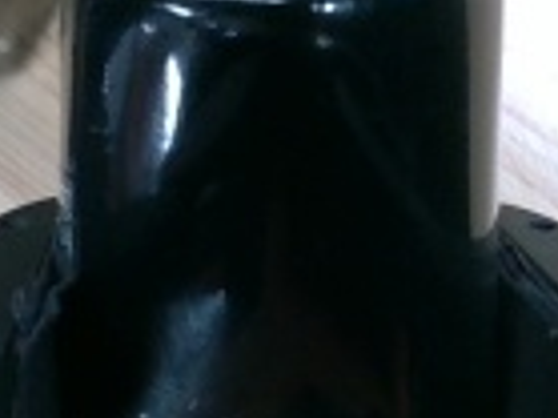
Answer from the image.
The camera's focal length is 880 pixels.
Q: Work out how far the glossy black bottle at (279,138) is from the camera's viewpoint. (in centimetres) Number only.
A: 7.4
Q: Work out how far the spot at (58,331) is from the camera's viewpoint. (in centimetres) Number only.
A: 8.0
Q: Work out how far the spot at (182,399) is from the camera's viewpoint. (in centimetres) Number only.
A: 7.8
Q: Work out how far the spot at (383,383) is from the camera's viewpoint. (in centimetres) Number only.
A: 7.9
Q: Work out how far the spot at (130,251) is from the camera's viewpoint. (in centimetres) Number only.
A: 7.8
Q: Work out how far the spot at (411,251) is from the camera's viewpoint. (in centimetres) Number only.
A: 7.8
